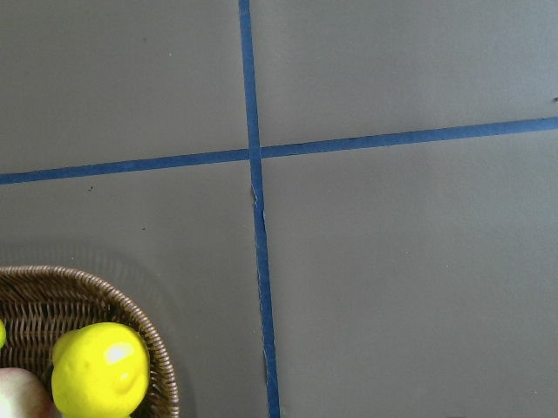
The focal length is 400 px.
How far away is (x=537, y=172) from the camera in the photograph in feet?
1.107

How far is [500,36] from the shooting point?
0.344 meters

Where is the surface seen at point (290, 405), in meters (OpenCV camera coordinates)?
(0.009, 0.174, 0.354)

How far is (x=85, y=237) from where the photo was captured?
0.380 m

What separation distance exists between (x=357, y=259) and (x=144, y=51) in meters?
0.275

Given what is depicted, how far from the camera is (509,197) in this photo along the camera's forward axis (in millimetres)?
339

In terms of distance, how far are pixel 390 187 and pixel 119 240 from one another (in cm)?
25.2

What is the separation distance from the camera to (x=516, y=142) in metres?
0.340

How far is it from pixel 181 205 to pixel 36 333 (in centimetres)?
17.9

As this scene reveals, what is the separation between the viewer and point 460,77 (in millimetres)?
347

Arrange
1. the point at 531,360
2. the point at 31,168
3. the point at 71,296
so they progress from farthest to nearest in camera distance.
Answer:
the point at 31,168 → the point at 71,296 → the point at 531,360

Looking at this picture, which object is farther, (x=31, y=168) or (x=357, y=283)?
(x=31, y=168)

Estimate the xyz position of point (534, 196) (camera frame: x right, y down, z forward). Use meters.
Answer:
(0.214, -0.009, 0.337)

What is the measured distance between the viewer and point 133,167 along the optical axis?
37.7 cm

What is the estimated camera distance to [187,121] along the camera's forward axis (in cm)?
37.2

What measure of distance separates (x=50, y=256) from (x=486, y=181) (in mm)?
401

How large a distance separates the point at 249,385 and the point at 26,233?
25.6 cm

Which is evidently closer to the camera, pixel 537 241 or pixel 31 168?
pixel 537 241

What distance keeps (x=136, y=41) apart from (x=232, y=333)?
28.7 centimetres

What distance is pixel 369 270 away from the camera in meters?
0.351

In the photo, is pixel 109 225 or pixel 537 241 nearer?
pixel 537 241

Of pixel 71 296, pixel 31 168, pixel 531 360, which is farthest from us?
pixel 31 168

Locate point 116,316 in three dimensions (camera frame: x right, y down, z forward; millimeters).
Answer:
(-147, 98, 361)
